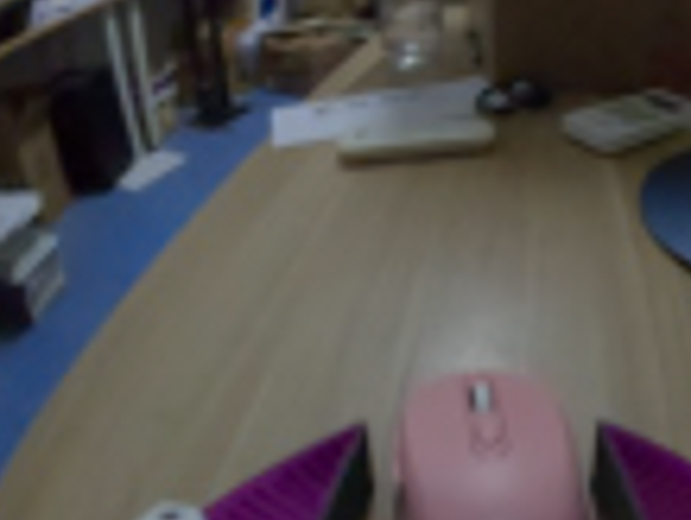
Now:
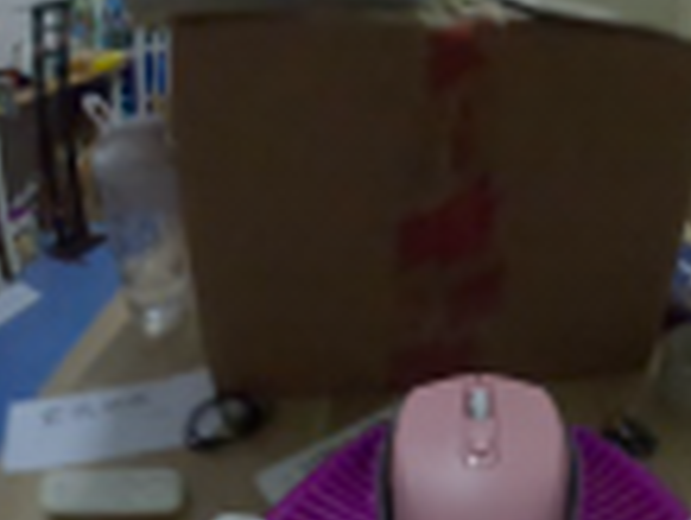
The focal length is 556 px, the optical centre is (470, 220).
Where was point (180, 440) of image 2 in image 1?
[471, 110]
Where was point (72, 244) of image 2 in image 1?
[217, 113]
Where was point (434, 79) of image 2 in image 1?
out of view
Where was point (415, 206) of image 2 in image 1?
out of view
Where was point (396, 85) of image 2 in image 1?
out of view
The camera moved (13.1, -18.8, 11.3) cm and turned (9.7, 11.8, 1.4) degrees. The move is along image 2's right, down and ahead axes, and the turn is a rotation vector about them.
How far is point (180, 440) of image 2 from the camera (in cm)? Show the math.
Same point in image 1: (471, 110)
Lens distortion: too large to triangulate
Depth ~ 37.5 cm
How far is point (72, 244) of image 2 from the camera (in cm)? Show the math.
Same point in image 1: (217, 113)
Lens distortion: too large to triangulate
Depth ~ 205.8 cm
